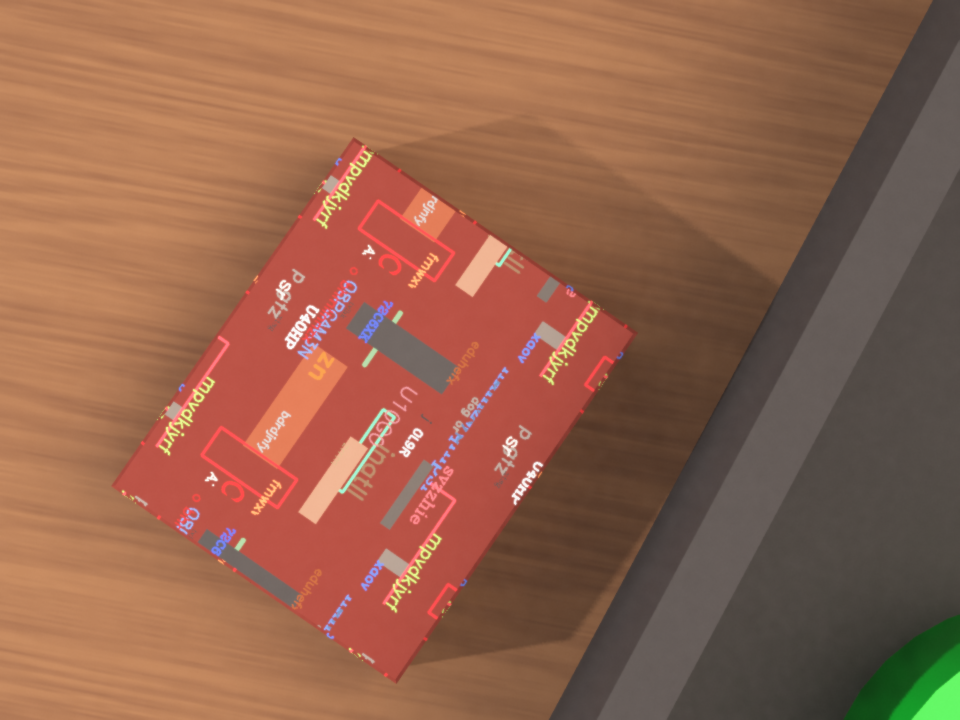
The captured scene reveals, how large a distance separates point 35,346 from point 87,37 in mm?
72

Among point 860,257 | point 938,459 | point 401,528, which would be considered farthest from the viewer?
point 938,459

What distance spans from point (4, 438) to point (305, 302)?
8.2cm

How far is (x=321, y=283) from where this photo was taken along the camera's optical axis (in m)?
0.412

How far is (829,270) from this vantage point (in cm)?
37.5

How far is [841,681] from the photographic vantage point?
1.426 feet

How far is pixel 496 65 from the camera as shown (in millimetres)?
442

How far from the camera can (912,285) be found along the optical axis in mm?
437

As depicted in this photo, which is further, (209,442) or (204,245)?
(204,245)

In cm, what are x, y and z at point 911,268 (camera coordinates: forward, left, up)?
(43.8, -9.8, 2.1)

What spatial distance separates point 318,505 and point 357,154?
75 mm

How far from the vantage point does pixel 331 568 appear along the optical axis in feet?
1.344

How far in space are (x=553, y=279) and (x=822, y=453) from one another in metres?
0.077

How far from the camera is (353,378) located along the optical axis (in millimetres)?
411

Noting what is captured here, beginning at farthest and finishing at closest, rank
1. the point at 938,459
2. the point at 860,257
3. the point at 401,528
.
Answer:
1. the point at 938,459
2. the point at 401,528
3. the point at 860,257

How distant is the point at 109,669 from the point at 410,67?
6.03 inches

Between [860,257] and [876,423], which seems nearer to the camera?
[860,257]

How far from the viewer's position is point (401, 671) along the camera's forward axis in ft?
1.343

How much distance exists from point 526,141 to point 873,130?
7.8cm

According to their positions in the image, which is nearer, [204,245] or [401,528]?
[401,528]

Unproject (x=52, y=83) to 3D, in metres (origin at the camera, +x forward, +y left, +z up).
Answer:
(0.441, 0.098, 0.063)

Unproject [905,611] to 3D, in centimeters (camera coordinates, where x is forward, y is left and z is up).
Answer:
(43.5, -9.6, -5.7)

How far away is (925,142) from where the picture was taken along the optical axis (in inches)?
14.41
